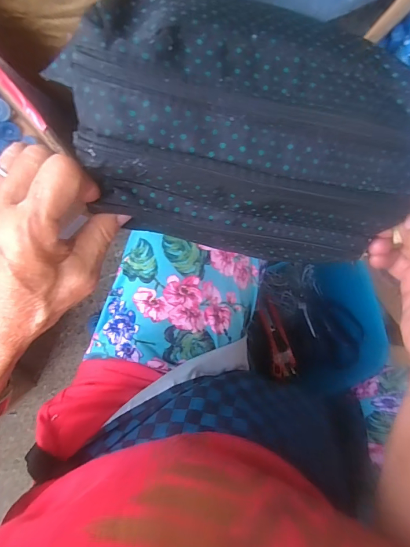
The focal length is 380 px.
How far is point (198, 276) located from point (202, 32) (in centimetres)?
19.3

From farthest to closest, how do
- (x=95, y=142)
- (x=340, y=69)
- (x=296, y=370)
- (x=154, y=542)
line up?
1. (x=296, y=370)
2. (x=340, y=69)
3. (x=95, y=142)
4. (x=154, y=542)

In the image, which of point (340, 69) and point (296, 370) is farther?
point (296, 370)

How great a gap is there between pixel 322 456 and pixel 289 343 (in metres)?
0.254

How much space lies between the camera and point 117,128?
0.196 m

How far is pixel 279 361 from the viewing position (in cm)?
54.1

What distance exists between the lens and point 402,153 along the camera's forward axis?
0.236m

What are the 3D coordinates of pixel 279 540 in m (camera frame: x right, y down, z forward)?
(0.037, 0.132, 0.185)

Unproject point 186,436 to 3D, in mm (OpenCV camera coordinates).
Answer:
(-12, 103, 236)

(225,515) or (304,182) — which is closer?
(225,515)

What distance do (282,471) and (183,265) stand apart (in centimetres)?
18.0

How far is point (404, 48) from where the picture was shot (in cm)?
49.3

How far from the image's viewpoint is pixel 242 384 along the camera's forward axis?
1.104 feet

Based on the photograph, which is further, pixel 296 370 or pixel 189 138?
pixel 296 370

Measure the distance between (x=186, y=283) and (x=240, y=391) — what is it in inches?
4.21

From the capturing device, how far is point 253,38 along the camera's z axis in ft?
0.681

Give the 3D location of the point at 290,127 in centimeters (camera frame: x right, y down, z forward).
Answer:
(4.9, -8.3, 21.5)

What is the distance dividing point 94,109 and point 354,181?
0.511 feet

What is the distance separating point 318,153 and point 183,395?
215 millimetres

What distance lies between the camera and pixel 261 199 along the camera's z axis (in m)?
0.226

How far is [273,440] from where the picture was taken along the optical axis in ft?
0.979

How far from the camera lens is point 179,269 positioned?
338mm

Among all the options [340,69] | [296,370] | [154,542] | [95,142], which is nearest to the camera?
[154,542]
